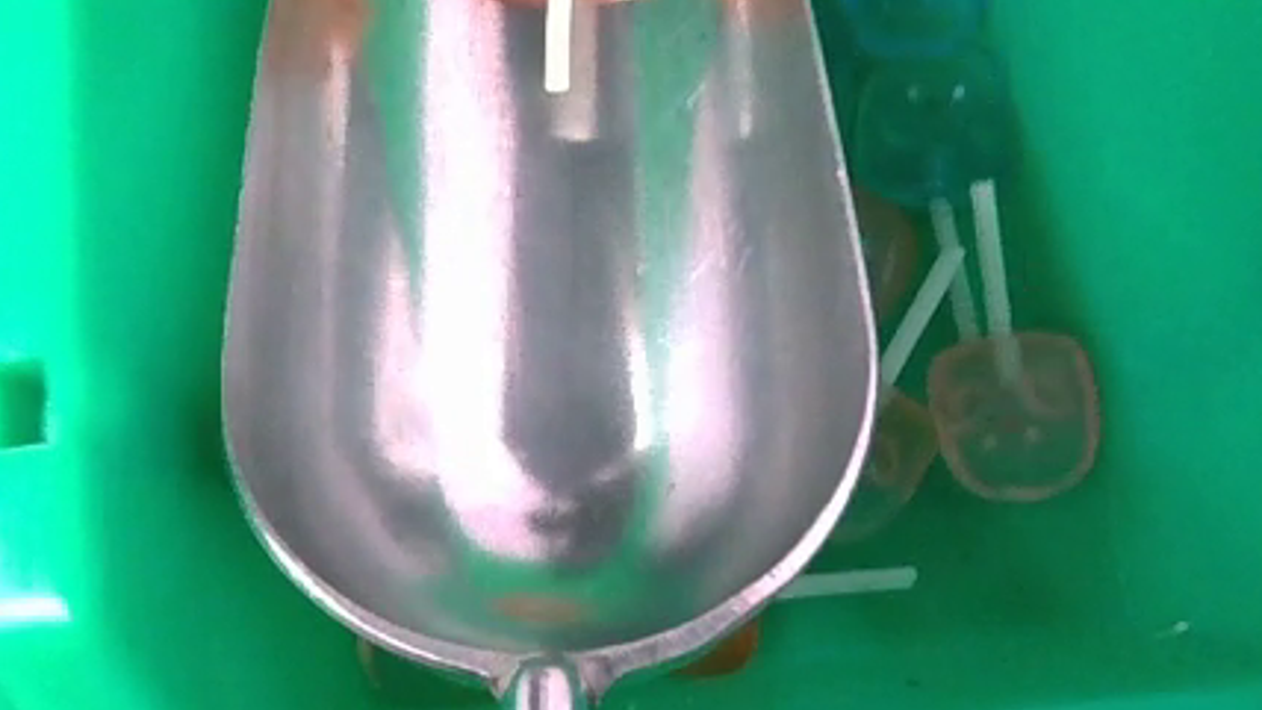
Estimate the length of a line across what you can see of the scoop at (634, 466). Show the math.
Actual size ≈ 5.3 cm
Endpoints: (234, 466), (859, 466)
Apparent size = 859 - 234 = 625 px
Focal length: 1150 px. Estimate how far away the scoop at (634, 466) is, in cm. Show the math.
Distance from the camera = focal length · actual size / apparent size = 1150 · 5.3 / 625 = 9.8 cm
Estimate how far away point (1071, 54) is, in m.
0.145
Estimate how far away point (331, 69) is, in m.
0.122
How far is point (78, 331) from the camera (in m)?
0.087
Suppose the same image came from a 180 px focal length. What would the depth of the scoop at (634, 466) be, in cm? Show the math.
Distance from the camera = focal length · actual size / apparent size = 180 · 5.3 / 625 = 1.5 cm
